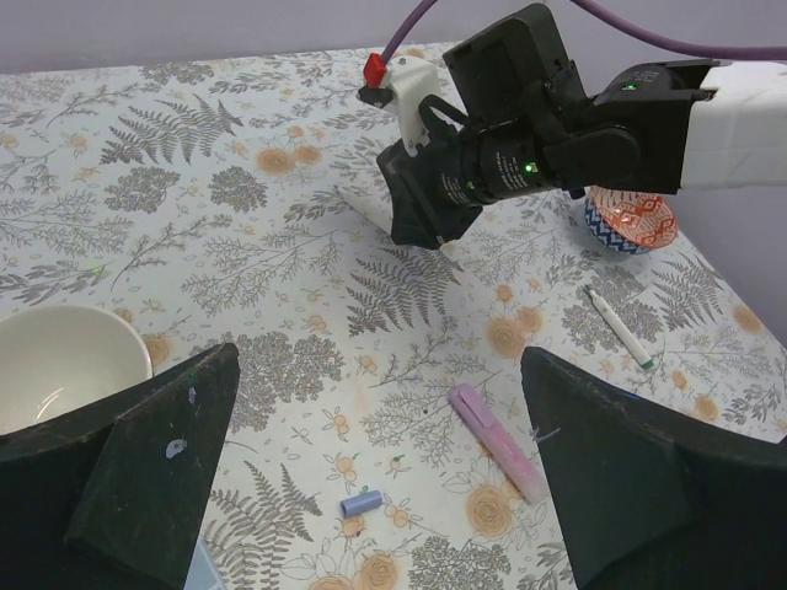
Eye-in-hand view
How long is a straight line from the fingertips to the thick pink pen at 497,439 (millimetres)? 308 mm.
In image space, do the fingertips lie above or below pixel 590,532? Above.
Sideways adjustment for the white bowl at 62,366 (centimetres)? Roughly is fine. Left by 22 cm.
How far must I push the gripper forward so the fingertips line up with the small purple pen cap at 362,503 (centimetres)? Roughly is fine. 3 cm.
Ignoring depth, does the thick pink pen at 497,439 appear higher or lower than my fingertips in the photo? Lower.
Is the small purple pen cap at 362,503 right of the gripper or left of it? Left.
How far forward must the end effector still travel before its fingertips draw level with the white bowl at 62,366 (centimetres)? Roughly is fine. 9 cm.
